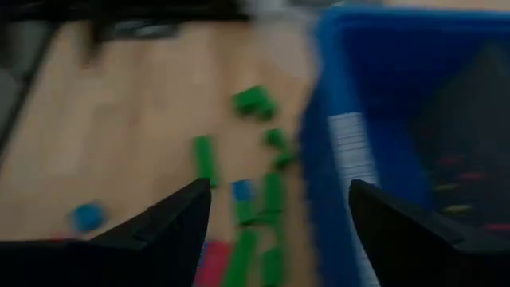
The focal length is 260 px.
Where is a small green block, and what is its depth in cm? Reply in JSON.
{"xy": [273, 260], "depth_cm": 35.3}
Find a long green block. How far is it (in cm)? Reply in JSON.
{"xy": [204, 152], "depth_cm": 42.1}
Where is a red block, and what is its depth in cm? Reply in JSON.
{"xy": [215, 275], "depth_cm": 33.7}
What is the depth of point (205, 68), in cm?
52.5
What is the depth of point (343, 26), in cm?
27.8
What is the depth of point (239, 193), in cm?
38.0
